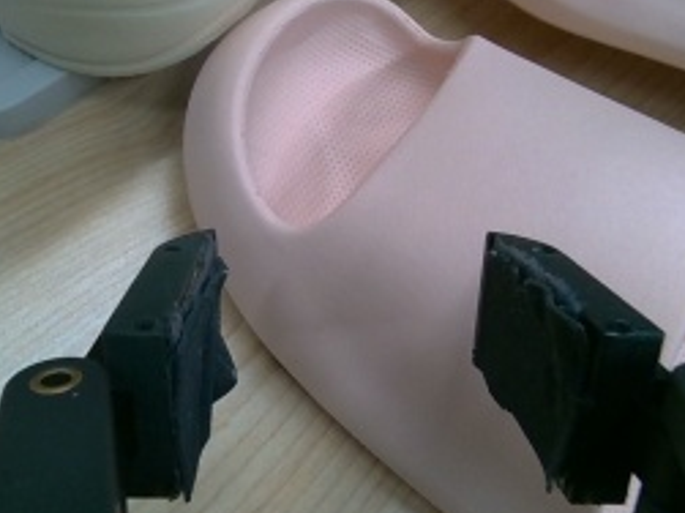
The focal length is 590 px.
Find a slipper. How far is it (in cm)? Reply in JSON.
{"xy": [323, 75], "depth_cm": 17.6}
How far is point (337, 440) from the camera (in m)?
0.165
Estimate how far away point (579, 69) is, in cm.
25.4
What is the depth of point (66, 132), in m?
0.178
